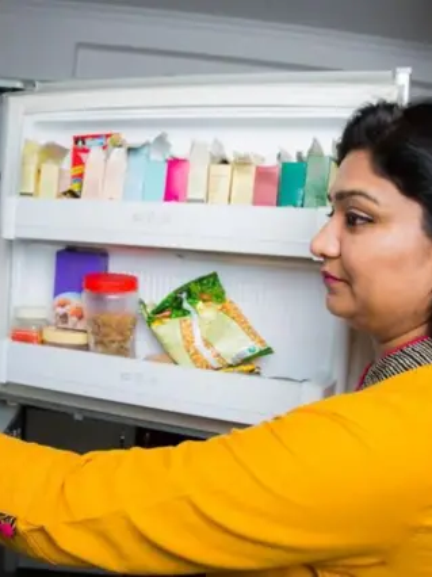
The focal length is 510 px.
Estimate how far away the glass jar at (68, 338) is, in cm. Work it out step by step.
Opposite edges: (41, 333), (88, 341)
True span ~ 10.6 cm
Apparent span = sqrt((88 - 41)**2 + (341 - 333)**2) = 48 px
Depth = focal length * true span / apparent span = 510 * 10.6 / 48 = 112.6 cm
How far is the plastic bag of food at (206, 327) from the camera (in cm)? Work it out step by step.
Opposite edges: (188, 281), (255, 371)
True span ~ 23.3 cm
Apparent span = sqrt((255 - 188)**2 + (371 - 281)**2) = 112 px
Depth = focal length * true span / apparent span = 510 * 23.3 / 112 = 106.1 cm
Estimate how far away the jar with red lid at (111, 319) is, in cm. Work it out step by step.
Opposite edges: (112, 272), (112, 355)
True span ~ 18.0 cm
Apparent span = 355 - 272 = 83 px
Depth = focal length * true span / apparent span = 510 * 18.0 / 83 = 110.6 cm
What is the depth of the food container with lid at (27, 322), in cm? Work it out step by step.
Opposite edges: (12, 323), (48, 323)
True span ~ 8.3 cm
Apparent span = 48 - 12 = 36 px
Depth = focal length * true span / apparent span = 510 * 8.3 / 36 = 117.6 cm
